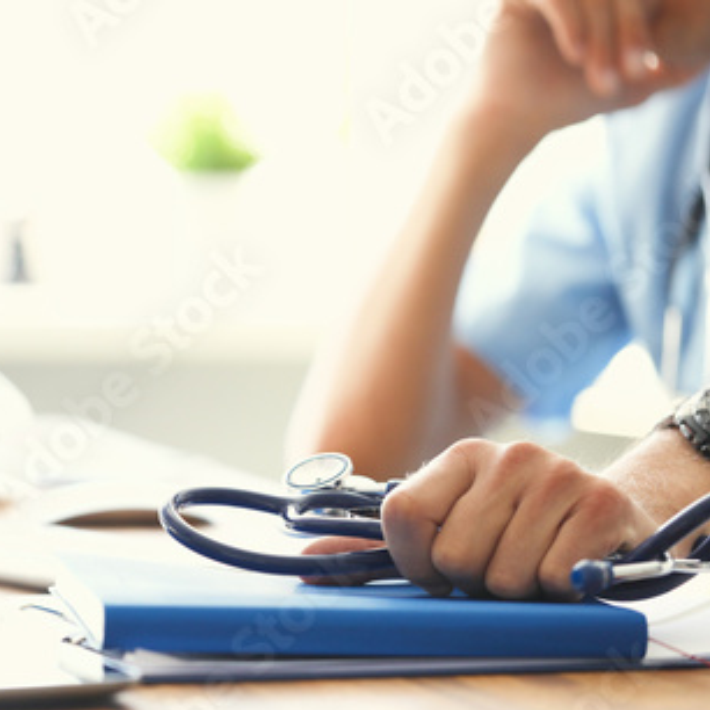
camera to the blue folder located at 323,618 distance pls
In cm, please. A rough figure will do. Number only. 87
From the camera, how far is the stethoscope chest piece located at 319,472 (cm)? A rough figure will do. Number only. 101
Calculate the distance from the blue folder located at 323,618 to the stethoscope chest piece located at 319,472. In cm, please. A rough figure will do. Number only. 15
